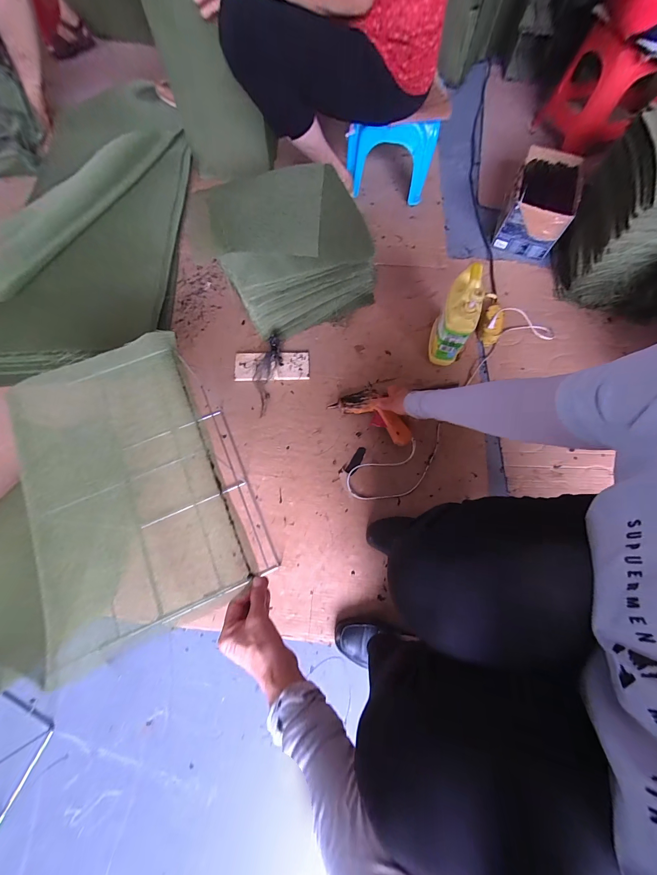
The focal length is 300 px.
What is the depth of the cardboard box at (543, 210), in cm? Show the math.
Endpoints: (564, 152), (520, 260)
Actual size ≈ 37.0 cm
Apparent size = √((564 − 520)² + (260 − 152)²) = 117 px
Depth = focal length × actual size ÷ apparent size = 300 × 37.0 ÷ 117 = 94.9 cm
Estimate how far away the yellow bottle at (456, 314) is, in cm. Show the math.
Endpoints: (481, 263), (434, 365)
Actual size ≈ 27.7 cm
Apparent size = √((481 − 434)² + (365 − 263)²) = 112 px
Depth = focal length × actual size ÷ apparent size = 300 × 27.7 ÷ 112 = 74.2 cm
